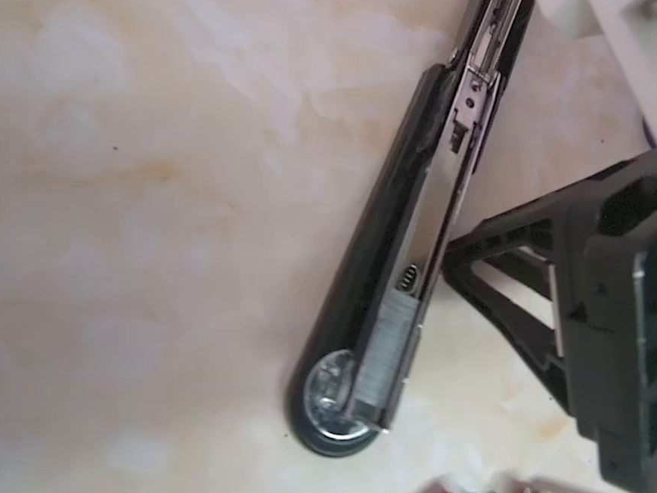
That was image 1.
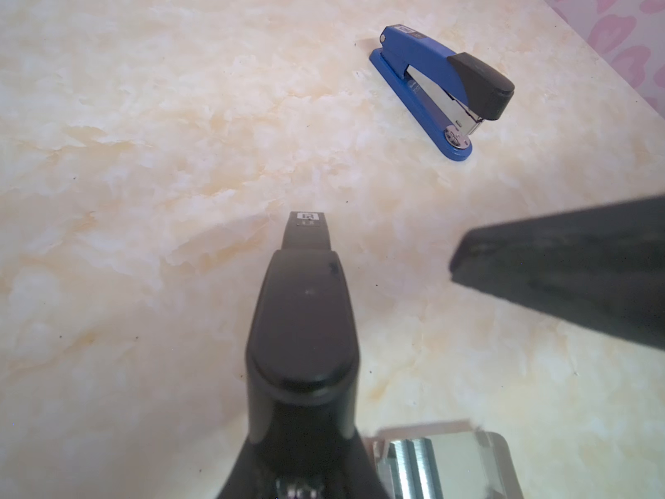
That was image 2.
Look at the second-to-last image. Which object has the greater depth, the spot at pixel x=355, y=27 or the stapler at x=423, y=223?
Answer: The spot at pixel x=355, y=27
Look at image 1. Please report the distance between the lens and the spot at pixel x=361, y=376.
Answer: 17.6 cm
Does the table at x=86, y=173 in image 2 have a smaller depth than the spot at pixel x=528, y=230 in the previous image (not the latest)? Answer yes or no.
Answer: No
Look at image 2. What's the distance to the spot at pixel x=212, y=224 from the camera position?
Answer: 19.6 cm
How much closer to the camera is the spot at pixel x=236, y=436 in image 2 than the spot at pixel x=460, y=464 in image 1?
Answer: 4.2 cm
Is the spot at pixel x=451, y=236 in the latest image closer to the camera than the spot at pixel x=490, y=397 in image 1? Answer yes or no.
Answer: No
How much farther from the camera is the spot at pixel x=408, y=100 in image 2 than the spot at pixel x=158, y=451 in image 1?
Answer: 12.9 cm
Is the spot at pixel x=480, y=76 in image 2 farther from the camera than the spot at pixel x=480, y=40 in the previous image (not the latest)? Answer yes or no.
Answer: Yes
